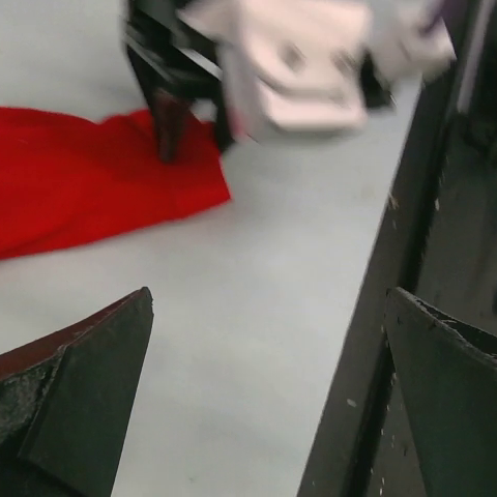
Prompt: How far must I translate sideways so my jaws align with the red fabric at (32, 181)? No need to be exact.
Response: left: 15 cm

Prompt: How far is the red fabric beyond where the jaws currently end, along the gripper axis? No need to be exact.
Response: 11 cm

